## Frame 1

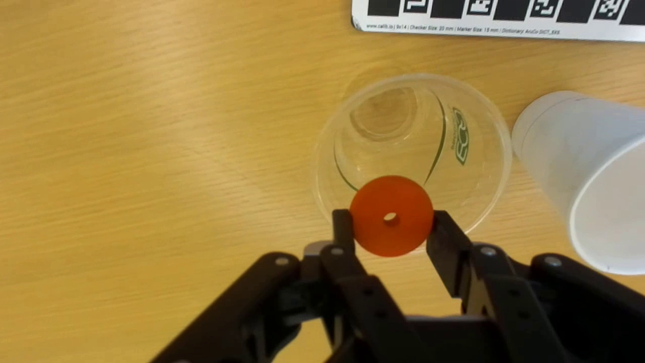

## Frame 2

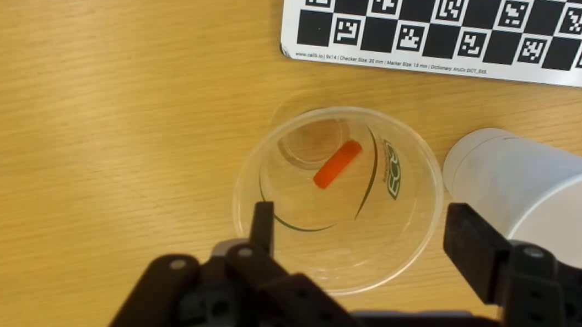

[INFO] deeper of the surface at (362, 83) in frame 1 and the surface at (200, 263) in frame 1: the surface at (200, 263) in frame 1
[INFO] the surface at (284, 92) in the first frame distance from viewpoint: 10.5 inches
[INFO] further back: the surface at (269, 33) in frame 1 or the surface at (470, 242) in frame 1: the surface at (269, 33) in frame 1
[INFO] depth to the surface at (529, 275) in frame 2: 4.0 inches
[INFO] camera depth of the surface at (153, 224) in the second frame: 11.7 inches
